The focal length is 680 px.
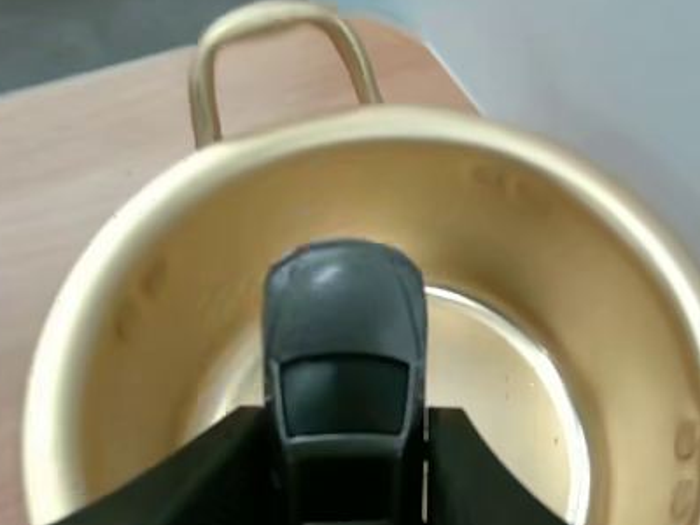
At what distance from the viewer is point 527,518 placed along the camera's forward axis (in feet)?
0.242

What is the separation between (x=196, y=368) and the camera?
0.666 feet

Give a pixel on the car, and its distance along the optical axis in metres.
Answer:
(343, 401), 0.100 metres

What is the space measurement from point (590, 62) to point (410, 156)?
7.9 centimetres

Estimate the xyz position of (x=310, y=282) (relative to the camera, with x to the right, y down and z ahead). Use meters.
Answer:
(-0.006, 0.003, 0.107)

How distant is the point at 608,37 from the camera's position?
0.675ft

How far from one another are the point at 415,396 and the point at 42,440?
8.6cm

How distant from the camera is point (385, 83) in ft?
1.010

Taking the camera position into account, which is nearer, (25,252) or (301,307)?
(301,307)

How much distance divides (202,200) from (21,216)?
12.0 cm

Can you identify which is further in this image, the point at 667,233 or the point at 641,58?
the point at 641,58

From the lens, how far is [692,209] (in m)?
0.198

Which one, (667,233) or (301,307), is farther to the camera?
(667,233)

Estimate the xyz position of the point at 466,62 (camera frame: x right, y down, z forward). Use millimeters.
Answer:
(53, -91, 301)

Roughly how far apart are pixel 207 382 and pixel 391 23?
21.2 centimetres

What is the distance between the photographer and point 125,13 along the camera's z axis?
146.6cm

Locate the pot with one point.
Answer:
(653, 300)

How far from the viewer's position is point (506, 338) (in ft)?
0.698

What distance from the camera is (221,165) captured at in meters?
0.181
